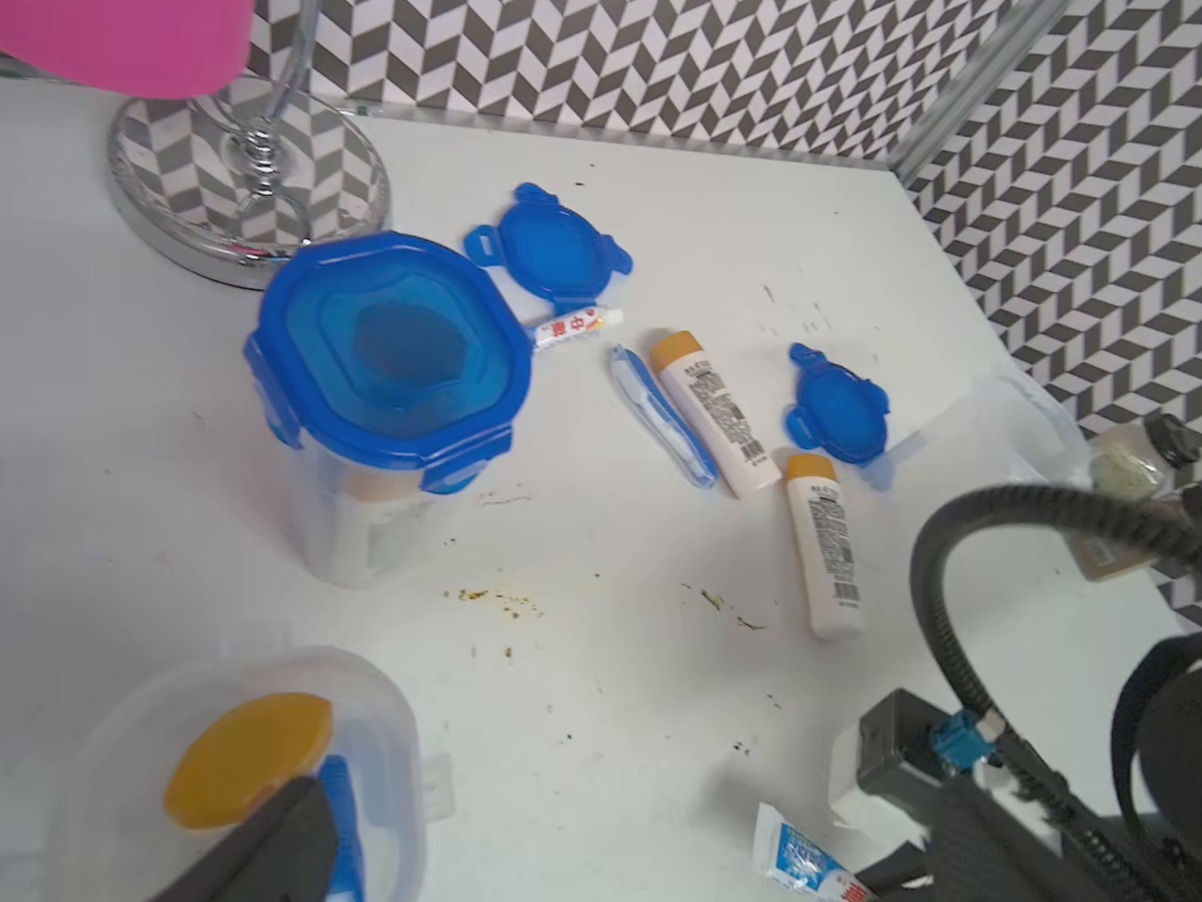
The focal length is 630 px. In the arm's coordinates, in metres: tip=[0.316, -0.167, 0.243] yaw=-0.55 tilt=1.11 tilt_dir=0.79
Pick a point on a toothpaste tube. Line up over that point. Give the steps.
Toothpaste tube: at (784, 852)
Spot straight below the gripper: (384, 861)
Error right in the image ≈ 0.174 m
Error up in the image ≈ 0.005 m
Image right, in the arm's axes = (cos(yaw), sin(yaw)) = (cos(-0.55), sin(-0.55)) = (0.853, -0.523)
Image up, in the arm's axes = (-sin(yaw), cos(yaw)) = (0.523, 0.853)
Move = error right * image right + error up * image up = 0.174 * (0.853, -0.523) + 0.005 * (0.523, 0.853) = (0.151, -0.087) m
Goal = tip + move = (0.316, -0.167) + (0.151, -0.087) = (0.467, -0.254) m
Length of the move = sqrt(0.151^2 + (-0.087)^2) = 0.174 m
Lined up already (within 0.02 m)? 0.174 >= 0.02, so no
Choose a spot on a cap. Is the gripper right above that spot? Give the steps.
Cap: at (808, 464)
Spot straight below the gripper: (384, 861)
Error right in the image ≈ 0.246 m
Error up in the image ≈ 0.224 m
Image right, in the arm's axes = (cos(yaw), sin(yaw)) = (cos(-0.55), sin(-0.55)) = (0.853, -0.523)
Image up, in the arm's axes = (-sin(yaw), cos(yaw)) = (0.523, 0.853)
Move = error right * image right + error up * image up = 0.246 * (0.853, -0.523) + 0.224 * (0.523, 0.853) = (0.327, 0.062) m
Goal = tip + move = (0.316, -0.167) + (0.327, 0.062) = (0.643, -0.105) m
Length of the move = sqrt(0.327^2 + 0.062^2) = 0.333 m
Lined up (within 0.02 m)? 0.333 >= 0.02, so no
